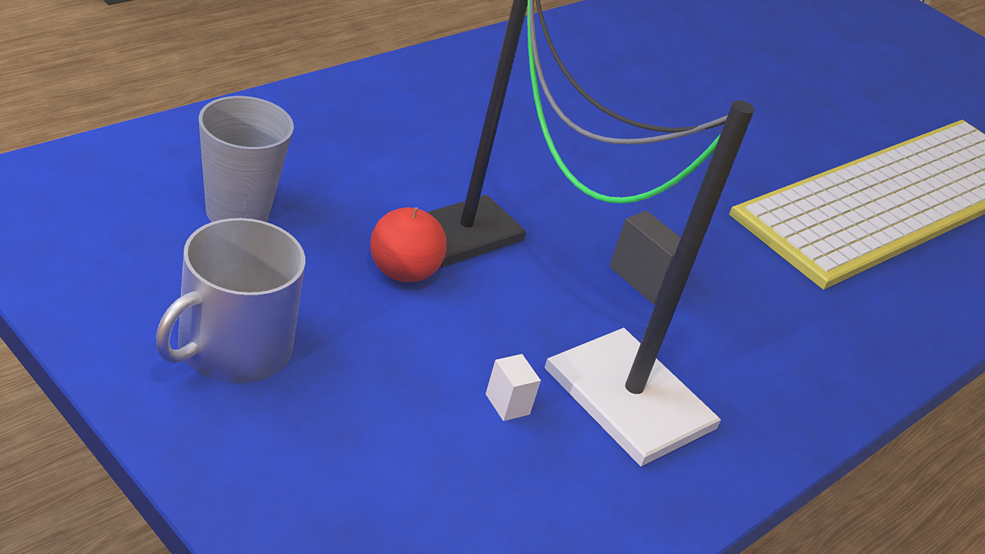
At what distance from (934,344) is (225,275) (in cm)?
67.0

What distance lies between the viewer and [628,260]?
1.178 metres

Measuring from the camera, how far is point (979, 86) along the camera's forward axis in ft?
5.472

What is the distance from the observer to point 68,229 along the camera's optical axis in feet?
3.562

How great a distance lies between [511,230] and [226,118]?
28.0 cm

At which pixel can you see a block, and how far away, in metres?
[513,387], 0.993 metres

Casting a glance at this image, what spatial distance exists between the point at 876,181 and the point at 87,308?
846 millimetres

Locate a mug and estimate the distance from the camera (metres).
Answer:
(231,318), 0.945 metres

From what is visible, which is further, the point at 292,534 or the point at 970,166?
the point at 970,166

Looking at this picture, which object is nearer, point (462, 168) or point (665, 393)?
point (665, 393)

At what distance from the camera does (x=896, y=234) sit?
4.323 feet

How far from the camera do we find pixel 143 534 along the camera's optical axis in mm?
1613

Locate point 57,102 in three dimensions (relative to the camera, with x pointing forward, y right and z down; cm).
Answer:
(228.1, -78.4, -31.4)

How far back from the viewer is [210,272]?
1016 millimetres

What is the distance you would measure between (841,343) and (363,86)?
562 mm

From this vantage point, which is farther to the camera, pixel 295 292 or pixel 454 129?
pixel 454 129

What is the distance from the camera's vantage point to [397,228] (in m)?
1.086

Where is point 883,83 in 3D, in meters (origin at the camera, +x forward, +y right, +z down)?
(1.617, 0.499, -0.247)

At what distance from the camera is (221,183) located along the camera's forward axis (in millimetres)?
1091
